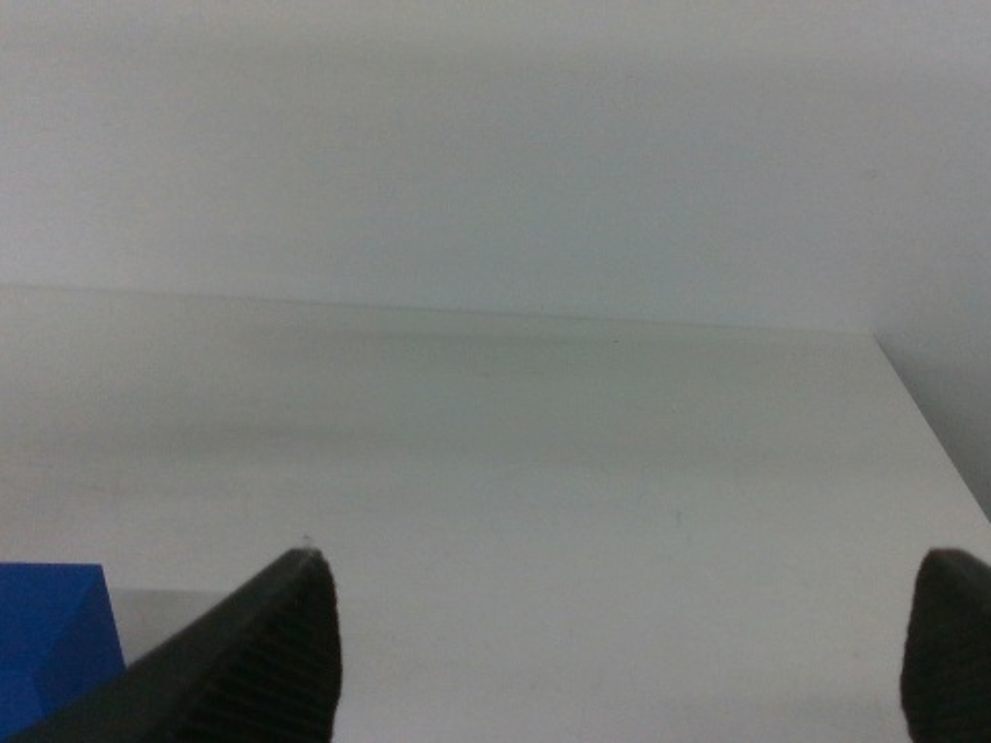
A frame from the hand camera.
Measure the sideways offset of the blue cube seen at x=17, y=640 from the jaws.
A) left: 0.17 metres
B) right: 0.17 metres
A
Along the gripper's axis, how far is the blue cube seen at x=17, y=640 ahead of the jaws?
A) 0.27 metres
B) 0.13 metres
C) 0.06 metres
B
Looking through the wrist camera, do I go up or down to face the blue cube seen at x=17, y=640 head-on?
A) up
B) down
B
